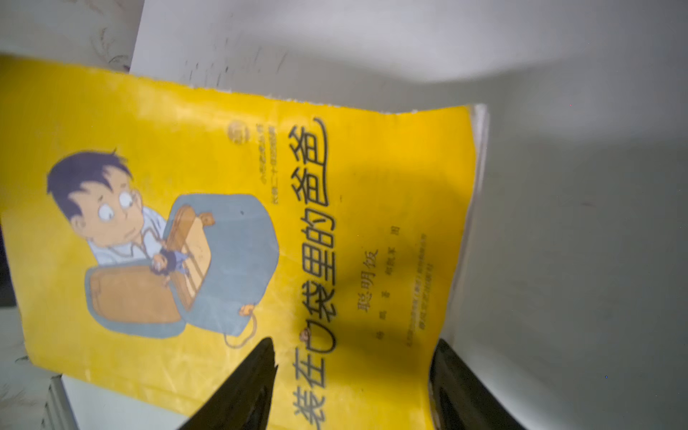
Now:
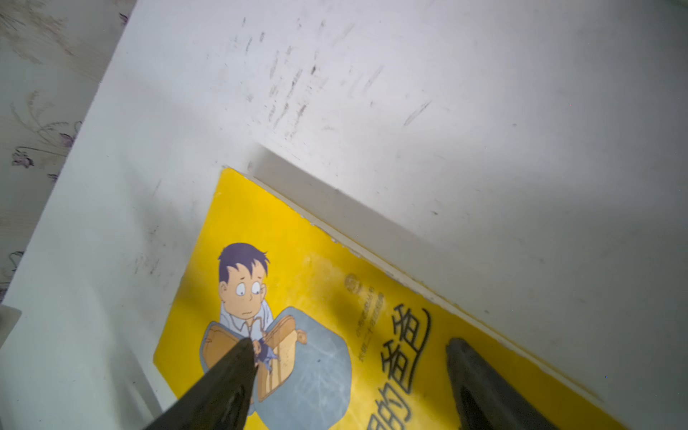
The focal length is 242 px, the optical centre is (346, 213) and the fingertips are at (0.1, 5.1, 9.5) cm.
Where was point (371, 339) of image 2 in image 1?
[278, 178]
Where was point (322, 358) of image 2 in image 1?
[237, 225]
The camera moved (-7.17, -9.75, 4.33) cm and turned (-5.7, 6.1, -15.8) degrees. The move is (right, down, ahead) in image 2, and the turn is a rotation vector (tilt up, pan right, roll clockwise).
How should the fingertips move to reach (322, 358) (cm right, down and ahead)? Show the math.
In image 1: (237, 225)
Lens distortion: small
Without the rotation = (237, 225) rotated by (5.7, -6.1, 15.8) degrees = (208, 165)
Disparity in y = 165 - 358 = -193 px
Pixels from centre = 165 - 213 = -48 px
Depth = (focal length * move down - pixels from centre * move ahead) / disparity = (242 * (-9.75) - (-48) * 4.33) / (-193) = (-2359.5 - (-207.84)) / (-193) = -2151.66 / (-193) = 11.1 cm
Right of the camera ~ -1.1 cm
Down from the camera ~ 6.2 cm
From the fingertips = (right, down, depth) - fingertips = (-1.1, 6.2, 11.1) - (0.1, 5.1, 9.5) = (-1.2, 1.1, 1.6) cm
Between the fingers? maybe
